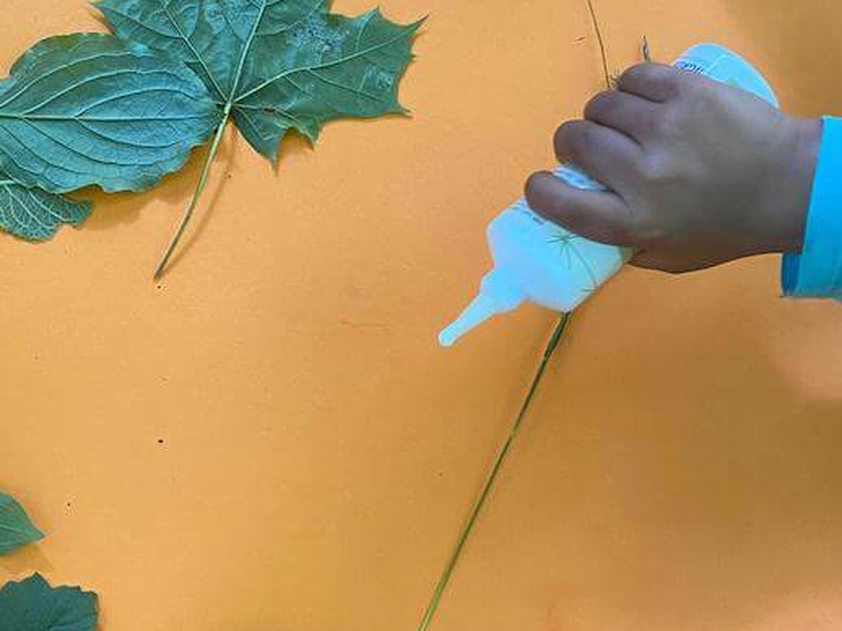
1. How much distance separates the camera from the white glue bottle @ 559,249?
About 74.2 cm.
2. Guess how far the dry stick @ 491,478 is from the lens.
About 74.8 cm.
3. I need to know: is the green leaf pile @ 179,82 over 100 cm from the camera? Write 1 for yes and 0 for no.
0
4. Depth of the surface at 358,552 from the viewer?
About 73.7 cm.
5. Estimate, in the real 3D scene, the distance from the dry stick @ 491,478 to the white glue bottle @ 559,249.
About 9.1 cm.
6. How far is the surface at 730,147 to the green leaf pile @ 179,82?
About 21.8 cm.
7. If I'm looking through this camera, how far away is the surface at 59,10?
About 81.0 cm.
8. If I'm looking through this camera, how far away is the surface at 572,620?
About 72.9 cm.
